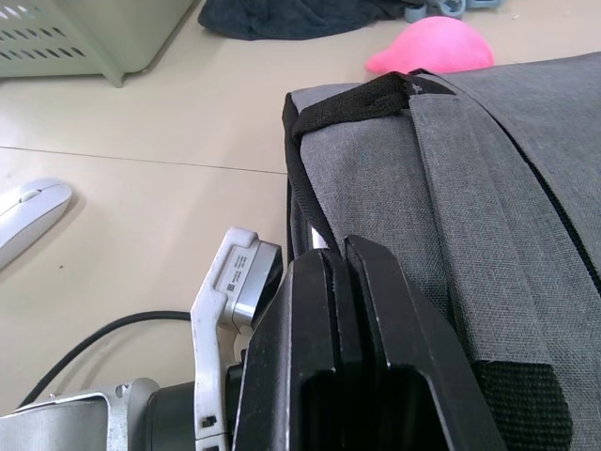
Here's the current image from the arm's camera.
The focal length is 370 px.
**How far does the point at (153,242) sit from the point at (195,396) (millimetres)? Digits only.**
182

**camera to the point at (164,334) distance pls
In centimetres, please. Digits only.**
24.2

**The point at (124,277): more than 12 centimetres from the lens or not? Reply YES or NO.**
YES

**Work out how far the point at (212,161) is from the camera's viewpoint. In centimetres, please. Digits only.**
33.3

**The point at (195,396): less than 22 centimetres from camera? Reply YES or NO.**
YES

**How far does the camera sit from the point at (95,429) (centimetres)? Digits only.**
13.1

